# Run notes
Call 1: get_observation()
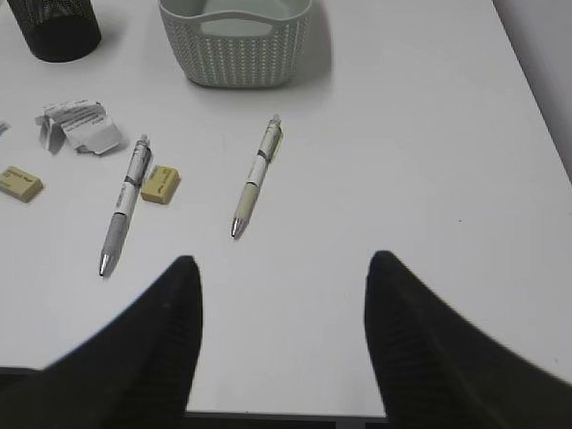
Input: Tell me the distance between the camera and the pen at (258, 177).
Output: approx. 0.417m
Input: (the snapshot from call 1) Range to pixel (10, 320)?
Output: approx. 0.348m
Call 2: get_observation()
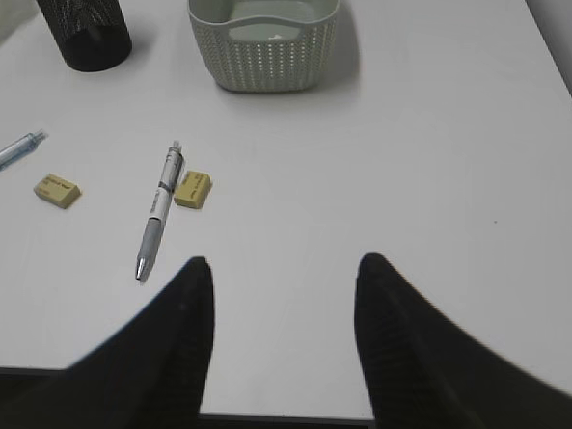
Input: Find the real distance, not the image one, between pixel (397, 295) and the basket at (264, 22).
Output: approx. 0.382m
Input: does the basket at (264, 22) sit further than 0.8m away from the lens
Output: nope
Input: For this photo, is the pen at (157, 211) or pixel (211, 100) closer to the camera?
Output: the pen at (157, 211)
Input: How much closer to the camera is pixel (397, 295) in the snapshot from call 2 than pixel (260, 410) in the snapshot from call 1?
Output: 0.221m
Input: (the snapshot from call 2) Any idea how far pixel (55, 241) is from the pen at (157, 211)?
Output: approx. 0.085m
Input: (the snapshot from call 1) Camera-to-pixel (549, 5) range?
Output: approx. 0.522m
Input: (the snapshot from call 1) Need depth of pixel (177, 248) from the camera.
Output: approx. 0.384m
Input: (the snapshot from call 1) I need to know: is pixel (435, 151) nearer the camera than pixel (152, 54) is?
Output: yep
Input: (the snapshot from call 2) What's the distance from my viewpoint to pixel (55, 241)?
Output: approx. 0.393m
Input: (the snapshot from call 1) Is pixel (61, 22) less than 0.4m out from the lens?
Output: nope
